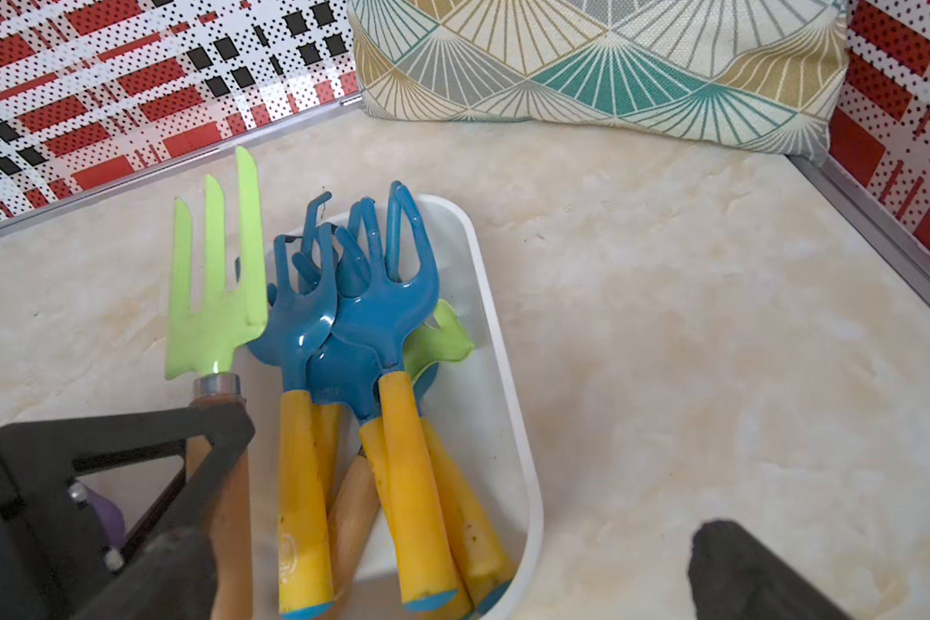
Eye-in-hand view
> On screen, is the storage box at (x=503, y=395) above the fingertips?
Yes.
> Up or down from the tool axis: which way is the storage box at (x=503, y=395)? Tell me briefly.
It's down.
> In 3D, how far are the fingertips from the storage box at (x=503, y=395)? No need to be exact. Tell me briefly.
The gap is 17 cm.
